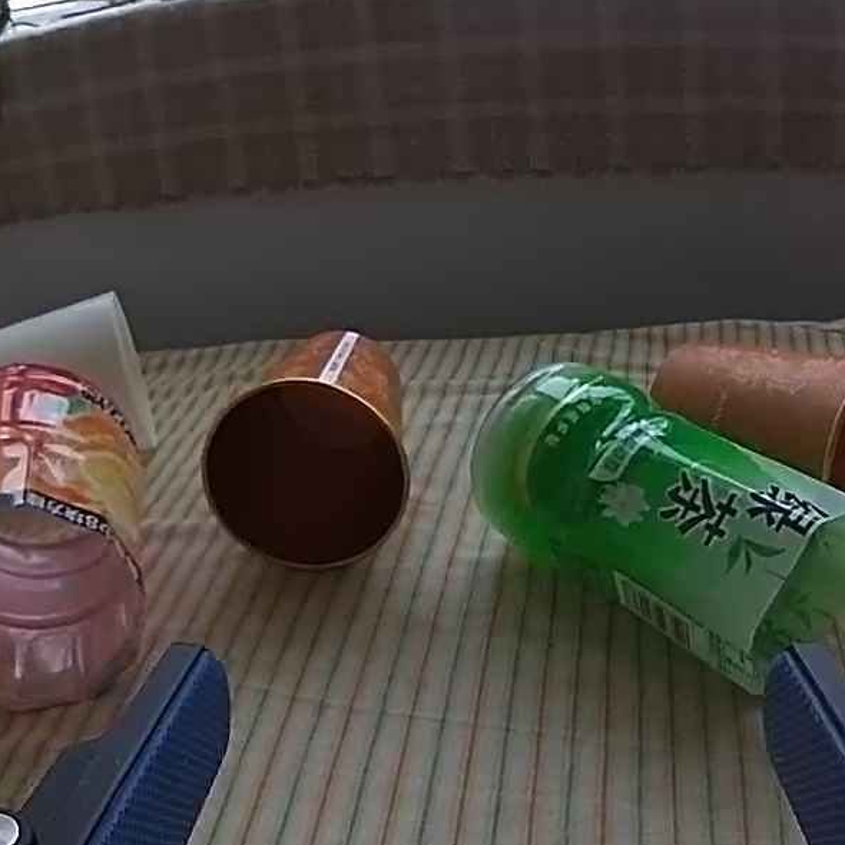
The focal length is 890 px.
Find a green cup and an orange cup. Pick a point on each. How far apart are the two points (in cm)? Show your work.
Green cup: at (658, 522), depth: about 24.5 cm
Orange cup: at (314, 457), depth: about 33.0 cm
Difference in the image plane: about 11.5 cm
Depth difference = 33.0 - 24.5 = 8.5 cm
Straight-line distance = sqrt(difference in the image plane^2 + depth difference^2) = sqrt(11.5^2 + 8.5^2) = 14.3 cm
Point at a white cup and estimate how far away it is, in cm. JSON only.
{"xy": [42, 343], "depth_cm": 34.1}
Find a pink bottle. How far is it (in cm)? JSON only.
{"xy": [27, 536], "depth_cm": 22.0}
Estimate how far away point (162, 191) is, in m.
0.542
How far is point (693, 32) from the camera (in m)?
0.480
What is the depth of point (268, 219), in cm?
54.9
